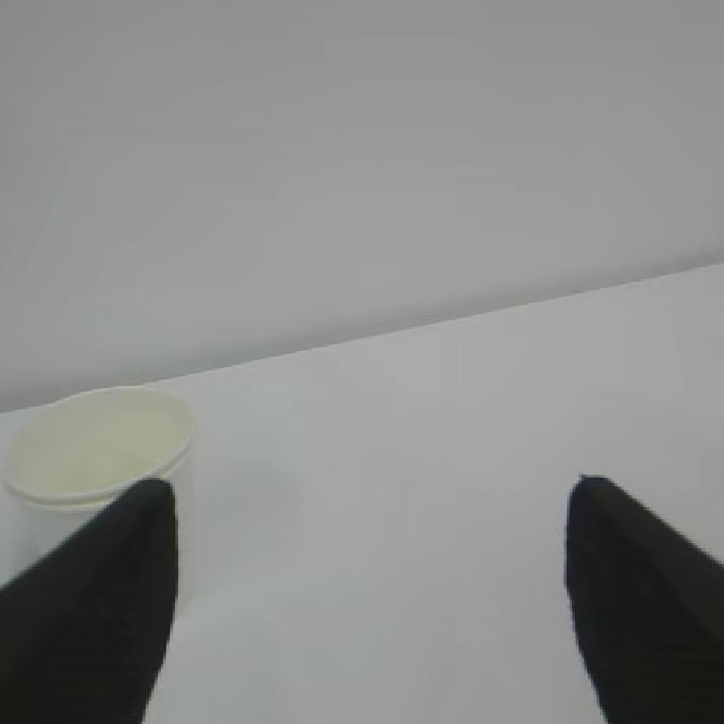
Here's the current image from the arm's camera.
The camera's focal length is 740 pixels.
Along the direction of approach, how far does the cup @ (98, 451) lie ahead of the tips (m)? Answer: 0.17 meters.
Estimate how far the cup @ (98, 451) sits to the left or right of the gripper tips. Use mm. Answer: Left: 111 millimeters.
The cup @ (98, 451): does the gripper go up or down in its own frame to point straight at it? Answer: Down.
